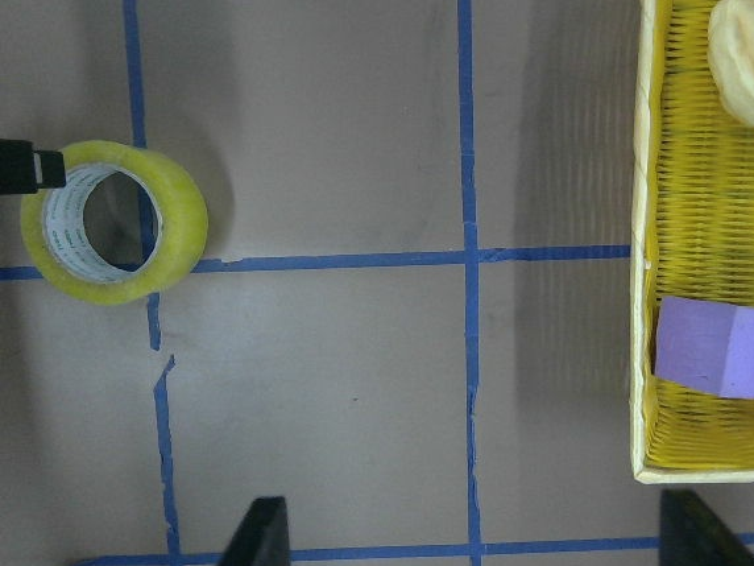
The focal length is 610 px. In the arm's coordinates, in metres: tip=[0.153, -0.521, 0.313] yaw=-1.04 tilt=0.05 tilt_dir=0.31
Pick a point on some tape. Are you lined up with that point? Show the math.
Tape: at (62, 252)
Going straight down, the gripper lands at: (437, 333)
Gap right in the image ≈ -0.260 m
Gap up in the image ≈ 0.069 m
Image right, in the arm's axes = (cos(yaw), sin(yaw)) = (cos(-1.04), sin(-1.04)) = (0.506, -0.862)
Image up, in the arm's axes = (-sin(yaw), cos(yaw)) = (0.862, 0.506)
Move = gap right × image right + gap up × image up = -0.260 × (0.506, -0.862) + 0.069 × (0.862, 0.506) = (-0.072, 0.259) m
Target = tip + move = (0.153, -0.521) + (-0.072, 0.259) = (0.081, -0.262) m
Distance to move = √((-0.072)² + 0.259²) = 0.269 m
Lined up (within 0.02 m)? 0.269 ≥ 0.02, so no
